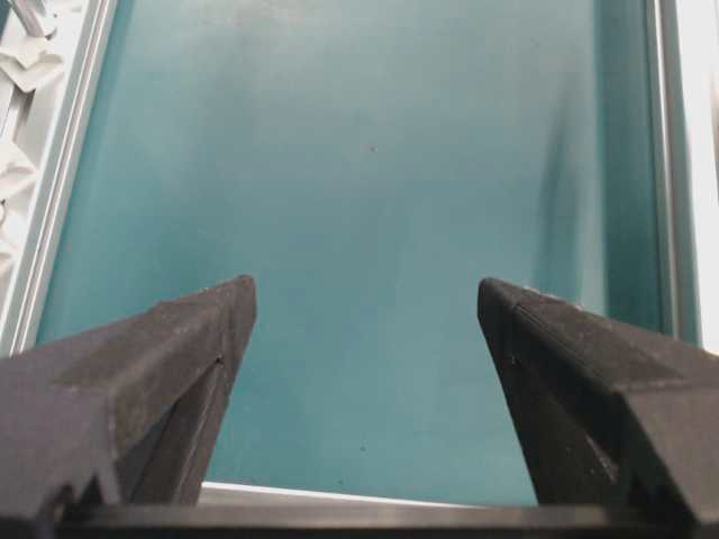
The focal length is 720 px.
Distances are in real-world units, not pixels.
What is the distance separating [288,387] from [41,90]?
144 millimetres

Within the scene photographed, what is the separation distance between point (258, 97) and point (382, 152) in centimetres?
5.8

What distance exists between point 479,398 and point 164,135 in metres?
0.164

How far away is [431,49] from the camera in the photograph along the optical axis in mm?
316

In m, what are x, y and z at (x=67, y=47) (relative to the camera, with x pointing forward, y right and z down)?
(0.270, -0.106, -0.082)

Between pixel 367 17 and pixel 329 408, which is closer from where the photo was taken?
pixel 329 408

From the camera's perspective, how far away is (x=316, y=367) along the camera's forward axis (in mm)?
269

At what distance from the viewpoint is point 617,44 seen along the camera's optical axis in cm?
32.3

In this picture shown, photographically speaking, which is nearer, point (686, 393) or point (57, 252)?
point (686, 393)

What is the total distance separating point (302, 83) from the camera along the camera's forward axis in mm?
307

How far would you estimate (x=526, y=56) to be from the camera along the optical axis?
318mm

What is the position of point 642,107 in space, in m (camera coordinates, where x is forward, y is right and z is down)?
(0.313, 0.130, -0.070)

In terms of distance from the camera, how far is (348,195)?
0.957ft

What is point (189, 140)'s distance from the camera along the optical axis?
29.5 centimetres

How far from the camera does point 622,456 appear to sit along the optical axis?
0.296 ft

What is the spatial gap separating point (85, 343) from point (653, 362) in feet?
0.291

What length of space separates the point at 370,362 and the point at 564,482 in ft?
0.493

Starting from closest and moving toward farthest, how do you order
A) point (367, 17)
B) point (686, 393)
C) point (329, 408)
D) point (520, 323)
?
point (686, 393), point (520, 323), point (329, 408), point (367, 17)

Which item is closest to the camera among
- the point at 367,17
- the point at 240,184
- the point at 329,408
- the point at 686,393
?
the point at 686,393

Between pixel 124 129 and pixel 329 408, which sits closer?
pixel 329 408

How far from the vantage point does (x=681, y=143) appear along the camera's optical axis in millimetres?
292

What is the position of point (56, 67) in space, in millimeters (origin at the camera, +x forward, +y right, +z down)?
(266, -109, -74)

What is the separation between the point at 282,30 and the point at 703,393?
0.870 ft
